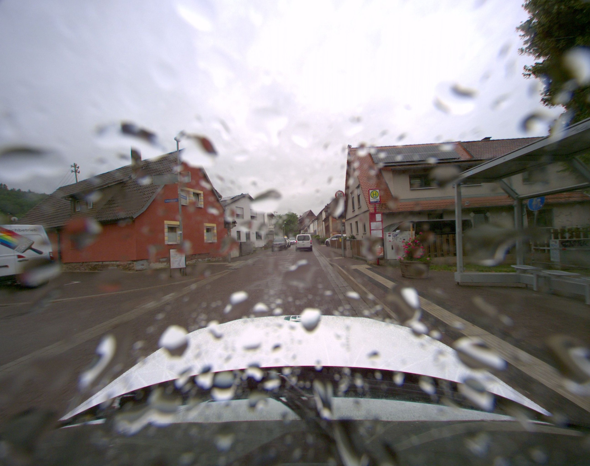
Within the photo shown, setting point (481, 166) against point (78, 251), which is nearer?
point (481, 166)

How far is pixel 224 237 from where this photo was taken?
58.3 feet

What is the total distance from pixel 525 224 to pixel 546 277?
4.16ft

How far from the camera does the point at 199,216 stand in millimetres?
15613

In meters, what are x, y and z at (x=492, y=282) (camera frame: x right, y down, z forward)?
(4.71, 1.22, 5.39)

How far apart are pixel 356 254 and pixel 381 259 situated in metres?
3.12

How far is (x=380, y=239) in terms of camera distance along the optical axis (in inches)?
369

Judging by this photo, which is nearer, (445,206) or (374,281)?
(374,281)

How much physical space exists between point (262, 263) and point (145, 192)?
26.9 ft

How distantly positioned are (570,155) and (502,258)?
6.67m

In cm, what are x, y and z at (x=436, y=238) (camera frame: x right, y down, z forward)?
(569, 28, 915)

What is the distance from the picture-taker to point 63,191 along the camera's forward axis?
69.8 ft

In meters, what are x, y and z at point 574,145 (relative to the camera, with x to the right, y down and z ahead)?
(4.45, -1.38, 3.57)

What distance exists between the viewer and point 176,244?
13765 mm

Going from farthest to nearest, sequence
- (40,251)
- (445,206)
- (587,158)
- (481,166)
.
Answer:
(445,206) > (40,251) > (587,158) > (481,166)

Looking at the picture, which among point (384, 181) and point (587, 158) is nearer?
point (587, 158)

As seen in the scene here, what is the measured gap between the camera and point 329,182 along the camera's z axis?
14.0 meters

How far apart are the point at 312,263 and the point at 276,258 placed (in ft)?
15.8

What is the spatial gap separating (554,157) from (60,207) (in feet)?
90.6

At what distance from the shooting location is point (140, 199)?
12772 millimetres

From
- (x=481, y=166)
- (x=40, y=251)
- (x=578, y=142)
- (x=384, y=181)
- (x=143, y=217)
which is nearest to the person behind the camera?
(x=578, y=142)

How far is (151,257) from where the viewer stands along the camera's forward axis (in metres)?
12.3

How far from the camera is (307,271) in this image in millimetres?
9301
